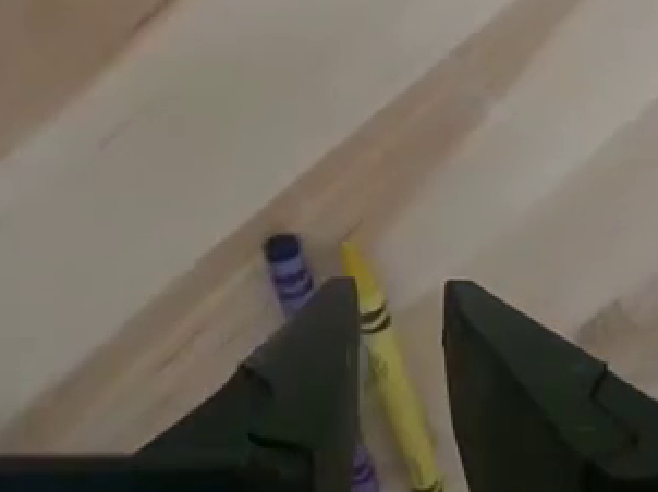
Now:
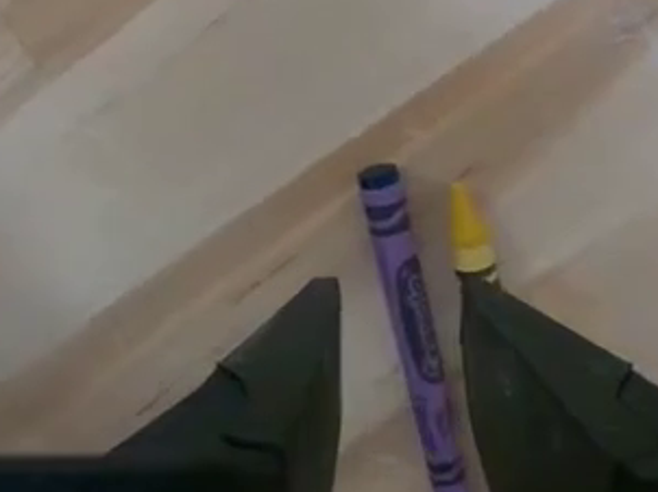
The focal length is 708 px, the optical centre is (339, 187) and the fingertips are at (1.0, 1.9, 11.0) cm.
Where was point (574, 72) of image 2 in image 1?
[431, 139]
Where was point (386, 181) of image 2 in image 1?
[292, 253]
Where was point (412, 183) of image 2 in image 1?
[308, 249]
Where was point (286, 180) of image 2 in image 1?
[194, 263]
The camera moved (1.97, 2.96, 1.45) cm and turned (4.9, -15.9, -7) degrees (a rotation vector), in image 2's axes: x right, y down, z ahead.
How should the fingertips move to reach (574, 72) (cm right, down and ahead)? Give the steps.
Same point in image 1: (431, 139)
Lens distortion: small
Without the rotation = (431, 139) rotated by (-4.9, 15.9, 7) degrees = (645, 224)
Parallax in y = 224 - 72 = 152 px
Pixels from centre = 224 - 187 = 37 px
Depth = (focal length · move down - pixels from centre · move ahead) / parallax = (708 · 2.96 - 37 · 1.45) / 152 = (2095.68 - 53.65) / 152 = 2042.03 / 152 = 13.4 cm
Right of the camera = (x - centre x) · depth / focal length = (574 - 339) · 13.4 / 708 = 4.4 cm
Down from the camera = (y - centre y) · depth / focal length = (72 - 187) · 13.4 / 708 = -2.2 cm
From the fingertips = (right, down, depth) - fingertips = (4.4, -2.2, 13.4) - (1.0, 1.9, 11.0) = (3.4, -4.1, 2.4) cm
Would closing now pinch that exact spot? no
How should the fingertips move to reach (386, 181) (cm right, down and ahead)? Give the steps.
Same point in image 1: (292, 253)
Lens distortion: small
Without the rotation = (292, 253) rotated by (-4.9, 15.9, 7) degrees = (479, 323)
Parallax in y = 323 - 181 = 142 px
Pixels from centre = 323 - 187 = 136 px
Depth = (focal length · move down - pixels from centre · move ahead) / parallax = (708 · 2.96 - 136 · 1.45) / 142 = (2095.68 - 197.2) / 142 = 1898.48 / 142 = 13.4 cm
Right of the camera = (x - centre x) · depth / focal length = (386 - 339) · 13.4 / 708 = 0.9 cm
Down from the camera = (y - centre y) · depth / focal length = (181 - 187) · 13.4 / 708 = -0.1 cm
From the fingertips = (right, down, depth) - fingertips = (0.9, -0.1, 13.4) - (1.0, 1.9, 11.0) = (-0.1, -2.0, 2.4) cm
Would closing now pinch that exact spot? no
